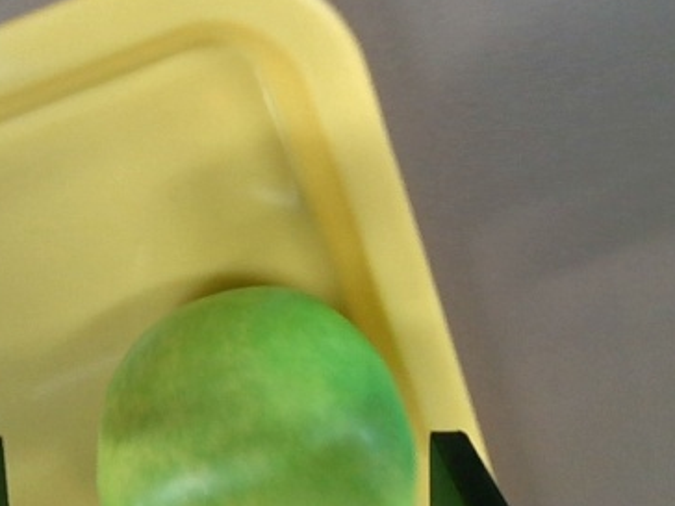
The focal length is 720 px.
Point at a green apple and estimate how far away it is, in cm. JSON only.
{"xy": [258, 453], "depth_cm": 15.8}
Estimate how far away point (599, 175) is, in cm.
21.3
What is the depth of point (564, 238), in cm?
22.0
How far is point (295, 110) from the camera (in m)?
0.183
